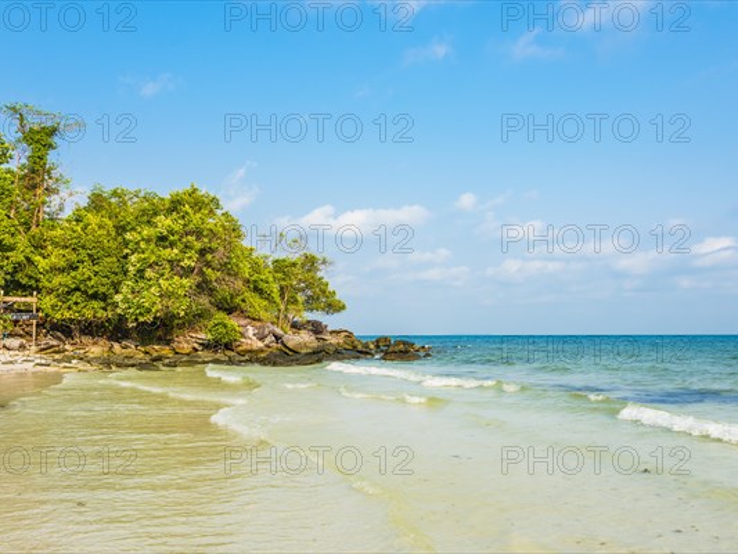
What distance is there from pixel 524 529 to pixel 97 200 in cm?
5095

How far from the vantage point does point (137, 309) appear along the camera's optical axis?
3366cm

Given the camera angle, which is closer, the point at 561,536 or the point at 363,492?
the point at 561,536

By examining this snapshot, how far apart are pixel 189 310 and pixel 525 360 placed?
24213 millimetres

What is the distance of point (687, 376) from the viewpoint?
89.5ft

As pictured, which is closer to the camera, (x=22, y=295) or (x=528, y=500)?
(x=528, y=500)

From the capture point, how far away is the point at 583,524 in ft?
20.9

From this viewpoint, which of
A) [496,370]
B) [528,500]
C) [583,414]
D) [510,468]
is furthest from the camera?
[496,370]

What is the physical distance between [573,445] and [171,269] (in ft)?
97.2

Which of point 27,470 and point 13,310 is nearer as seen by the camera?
point 27,470

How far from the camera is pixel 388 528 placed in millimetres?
6058

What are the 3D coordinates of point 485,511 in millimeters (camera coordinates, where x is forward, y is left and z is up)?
(6722, -1375, -2779)

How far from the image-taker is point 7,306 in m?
33.7

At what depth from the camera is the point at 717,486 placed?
7895mm

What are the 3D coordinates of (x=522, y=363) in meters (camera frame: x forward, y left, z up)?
(38.86, -10.50, -5.92)

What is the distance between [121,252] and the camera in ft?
120

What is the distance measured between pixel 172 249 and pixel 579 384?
24335 mm

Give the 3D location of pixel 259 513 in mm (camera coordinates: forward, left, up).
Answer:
(6402, 1242, -2679)

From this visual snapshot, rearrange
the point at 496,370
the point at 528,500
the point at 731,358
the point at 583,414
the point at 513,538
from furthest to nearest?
the point at 731,358 > the point at 496,370 > the point at 583,414 > the point at 528,500 > the point at 513,538

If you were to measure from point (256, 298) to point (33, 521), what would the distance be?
36.6 meters

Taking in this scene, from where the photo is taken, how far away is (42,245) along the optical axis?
36.1 m

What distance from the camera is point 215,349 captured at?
3918 centimetres

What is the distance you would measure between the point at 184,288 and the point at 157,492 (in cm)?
2853
